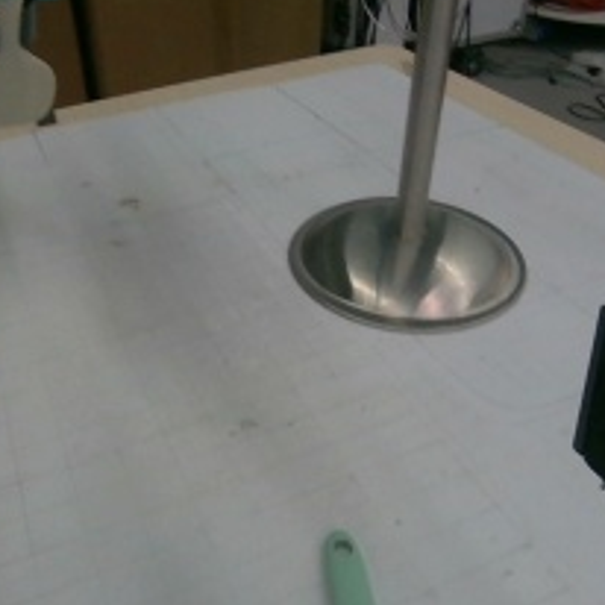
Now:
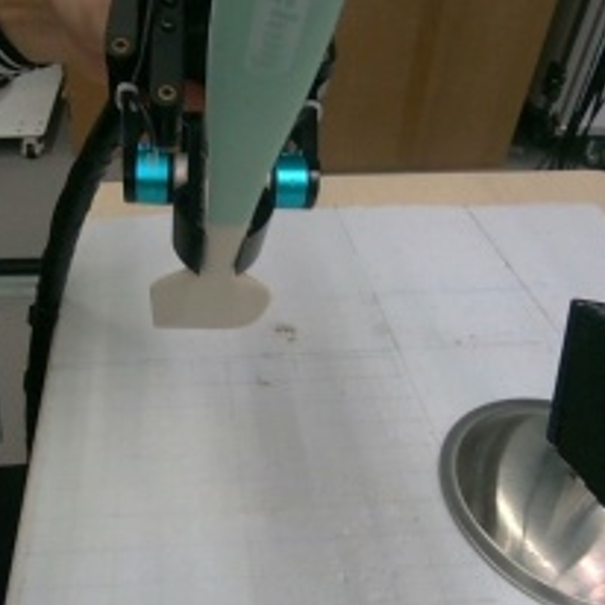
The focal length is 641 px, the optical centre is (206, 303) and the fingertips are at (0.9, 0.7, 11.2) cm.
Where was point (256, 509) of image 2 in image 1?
[132, 333]
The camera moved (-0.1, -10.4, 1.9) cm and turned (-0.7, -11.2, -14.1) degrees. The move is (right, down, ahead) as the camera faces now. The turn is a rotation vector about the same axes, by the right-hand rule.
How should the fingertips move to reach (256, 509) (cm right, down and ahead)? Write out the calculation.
Same point in image 1: (132, 333)
Lens distortion: small
Corrected for the turn = (132, 333) rotated by (0.7, 11.2, 14.1) degrees = (252, 322)
Shift in y = 322 - 509 = -187 px
Pixels from centre = 322 - 303 = 19 px
Depth = (focal length · move down - pixels from centre · move ahead) / shift = (641 · (-10.4) - 19 · 1.9) / (-187) = (-6666.4 - 36.1) / (-187) = -6702.5 / (-187) = 35.8 cm
Right of the camera = (x - centre x) · depth / focal length = (256 - 206) · 35.8 / 641 = 2.8 cm
Down from the camera = (y - centre y) · depth / focal length = (509 - 303) · 35.8 / 641 = 11.5 cm
From the fingertips = (right, down, depth) - fingertips = (2.8, 11.5, 35.8) - (0.9, 0.7, 11.2) = (1.9, 10.8, 24.6) cm
If I closed now, would that point be between the fingertips? no
